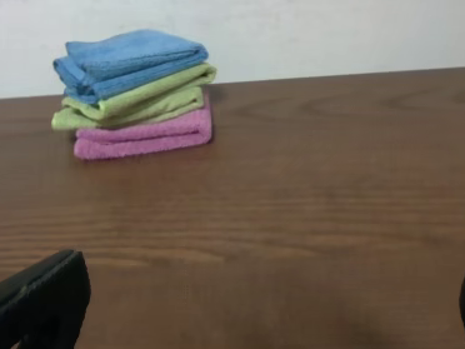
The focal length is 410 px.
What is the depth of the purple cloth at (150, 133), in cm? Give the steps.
True size ≈ 15.7 cm
Edges: (74, 152), (210, 120)
Apparent size = √((210 - 74)² + (152 - 120)²) = 140 px
Distance from the camera = focal length · true size / apparent size = 410 · 15.7 / 140 = 46.0 cm
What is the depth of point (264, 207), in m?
0.375
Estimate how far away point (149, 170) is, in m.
0.440
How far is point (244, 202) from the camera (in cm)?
38.4
